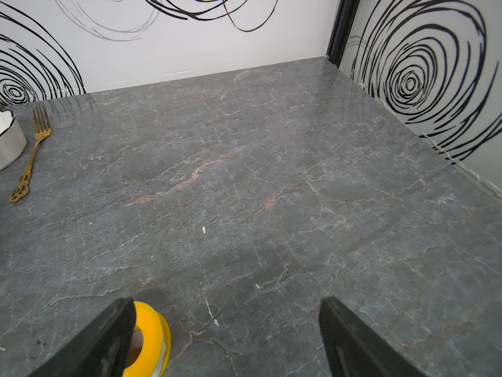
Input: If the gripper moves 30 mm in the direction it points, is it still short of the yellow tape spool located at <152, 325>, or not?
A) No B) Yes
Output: B
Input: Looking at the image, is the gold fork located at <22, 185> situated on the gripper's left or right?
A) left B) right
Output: A
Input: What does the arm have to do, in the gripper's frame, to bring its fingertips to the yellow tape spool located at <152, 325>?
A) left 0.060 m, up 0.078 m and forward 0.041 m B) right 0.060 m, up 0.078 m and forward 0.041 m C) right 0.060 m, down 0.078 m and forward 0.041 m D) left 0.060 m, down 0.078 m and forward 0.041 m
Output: D
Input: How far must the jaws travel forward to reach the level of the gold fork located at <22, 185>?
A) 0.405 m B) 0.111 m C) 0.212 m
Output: C
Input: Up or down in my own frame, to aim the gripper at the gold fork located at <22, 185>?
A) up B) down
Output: B
